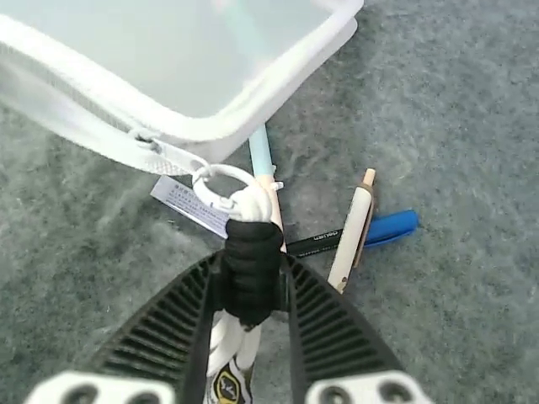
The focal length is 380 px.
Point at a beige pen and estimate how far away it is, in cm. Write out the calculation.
Pixel: (353, 228)
Edge pixels: (344, 227), (366, 233)
Span in pixels = √((366 - 344)² + (233 - 227)²) = 23 px
Real span ≈ 1.4 cm
Distance from the camera = focal length · real span / span in pixels = 380 · 1.4 / 23 = 23.1 cm
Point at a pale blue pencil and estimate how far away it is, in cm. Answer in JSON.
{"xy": [259, 151], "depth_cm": 24.1}
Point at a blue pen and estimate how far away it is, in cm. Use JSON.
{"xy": [389, 228], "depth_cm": 23.7}
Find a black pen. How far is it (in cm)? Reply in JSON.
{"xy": [312, 244], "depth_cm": 23.4}
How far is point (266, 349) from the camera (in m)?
0.23
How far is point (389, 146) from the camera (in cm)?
25.8
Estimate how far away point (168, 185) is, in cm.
23.3
